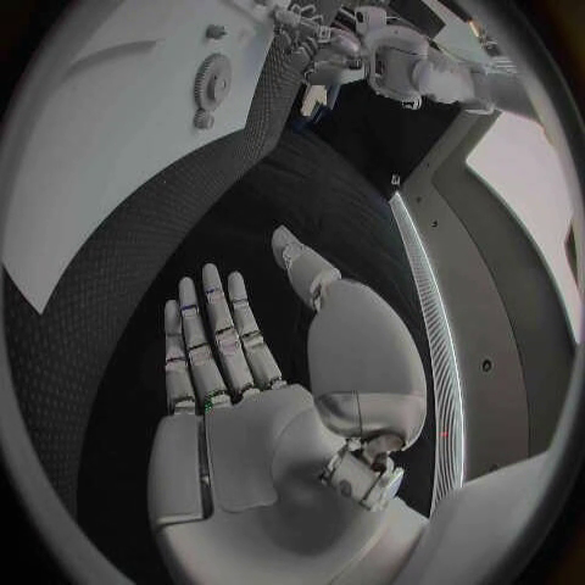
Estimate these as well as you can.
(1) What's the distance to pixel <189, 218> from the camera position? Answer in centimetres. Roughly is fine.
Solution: 25cm
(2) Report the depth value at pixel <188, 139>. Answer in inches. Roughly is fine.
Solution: 6in
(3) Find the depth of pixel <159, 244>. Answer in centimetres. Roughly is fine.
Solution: 19cm
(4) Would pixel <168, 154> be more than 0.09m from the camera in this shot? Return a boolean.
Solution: true
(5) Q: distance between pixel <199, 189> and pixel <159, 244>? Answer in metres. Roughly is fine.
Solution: 0.10m
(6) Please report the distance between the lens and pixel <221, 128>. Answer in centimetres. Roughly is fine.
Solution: 20cm
